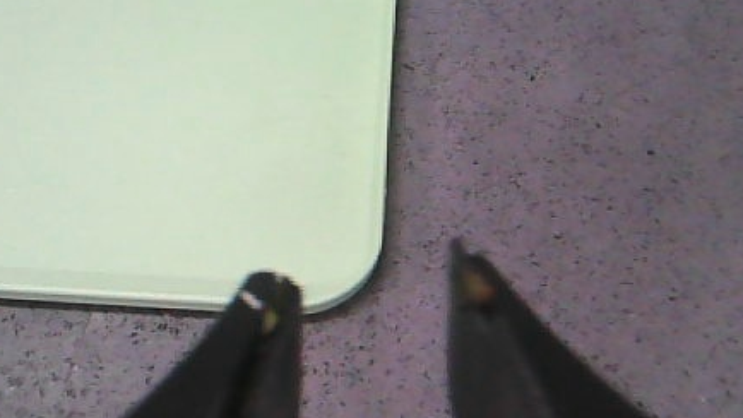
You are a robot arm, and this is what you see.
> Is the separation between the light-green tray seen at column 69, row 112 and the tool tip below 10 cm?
no
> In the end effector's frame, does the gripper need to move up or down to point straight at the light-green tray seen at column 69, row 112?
down
